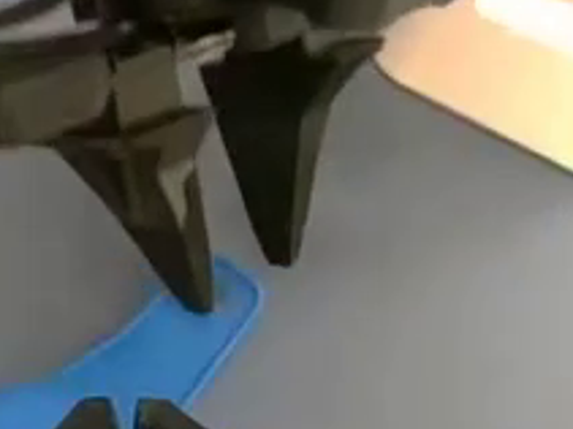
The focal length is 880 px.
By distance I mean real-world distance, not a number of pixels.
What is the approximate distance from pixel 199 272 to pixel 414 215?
11.4cm

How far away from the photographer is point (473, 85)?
39.4 centimetres

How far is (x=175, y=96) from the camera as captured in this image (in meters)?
0.25

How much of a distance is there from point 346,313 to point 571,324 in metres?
0.08

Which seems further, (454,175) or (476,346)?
(454,175)

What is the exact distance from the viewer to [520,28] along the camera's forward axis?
369 mm

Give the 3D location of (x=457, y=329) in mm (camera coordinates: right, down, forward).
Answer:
(58, 42, 335)

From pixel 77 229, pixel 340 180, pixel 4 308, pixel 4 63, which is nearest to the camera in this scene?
pixel 4 63

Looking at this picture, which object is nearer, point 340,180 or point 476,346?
point 476,346

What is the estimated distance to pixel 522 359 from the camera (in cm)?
33.5

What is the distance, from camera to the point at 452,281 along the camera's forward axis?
35.0cm

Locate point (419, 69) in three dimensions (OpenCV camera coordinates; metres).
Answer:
(0.052, -0.059, 0.400)

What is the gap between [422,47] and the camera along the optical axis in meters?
0.39

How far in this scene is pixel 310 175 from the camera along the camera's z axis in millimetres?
307

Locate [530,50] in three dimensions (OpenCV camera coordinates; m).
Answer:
(0.087, -0.060, 0.372)

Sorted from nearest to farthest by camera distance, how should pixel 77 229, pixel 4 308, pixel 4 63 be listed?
pixel 4 63, pixel 4 308, pixel 77 229

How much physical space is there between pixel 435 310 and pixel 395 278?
0.060 feet

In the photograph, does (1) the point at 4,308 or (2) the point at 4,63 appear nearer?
(2) the point at 4,63

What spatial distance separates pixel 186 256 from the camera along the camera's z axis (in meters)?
0.27

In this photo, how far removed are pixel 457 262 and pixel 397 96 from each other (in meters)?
0.09

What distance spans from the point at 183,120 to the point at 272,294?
0.09 meters

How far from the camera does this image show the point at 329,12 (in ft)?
0.75

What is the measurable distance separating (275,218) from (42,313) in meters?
0.09
